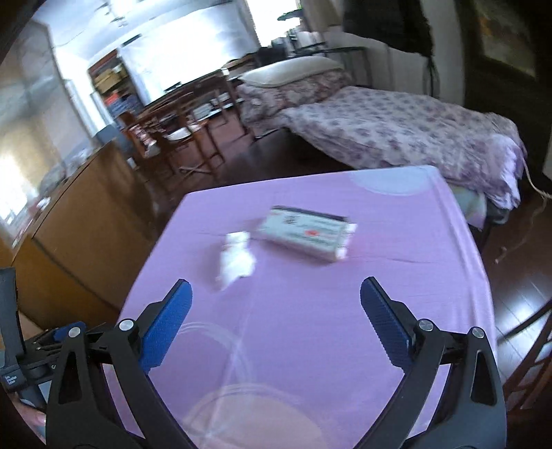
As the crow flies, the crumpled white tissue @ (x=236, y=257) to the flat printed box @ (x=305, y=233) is 8 cm.
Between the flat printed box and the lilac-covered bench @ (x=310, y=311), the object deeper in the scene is the flat printed box.
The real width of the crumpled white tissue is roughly 4 cm.
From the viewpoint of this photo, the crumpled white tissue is 23 cm away.
